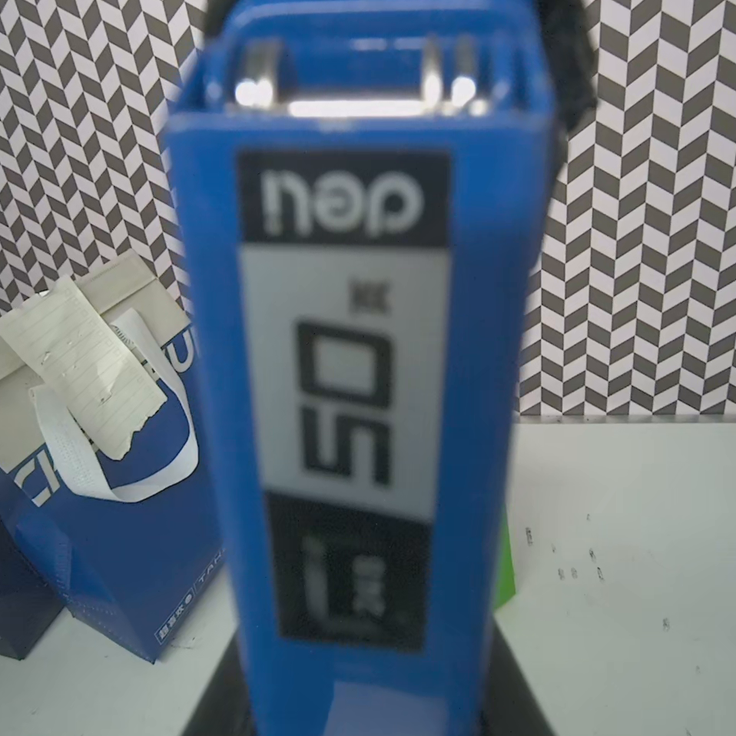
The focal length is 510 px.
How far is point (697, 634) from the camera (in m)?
0.379
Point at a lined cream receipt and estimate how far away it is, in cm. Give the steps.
Location: (59, 335)
Endpoints: (29, 300), (139, 427)
Apparent size = sqrt((139 - 29)^2 + (427 - 300)^2) = 168 px
Physical size: about 13.1 cm
Distance = focal length * physical size / apparent size = 510 * 13.1 / 168 = 39.8 cm
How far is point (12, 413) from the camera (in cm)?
37.5
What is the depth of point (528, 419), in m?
0.612
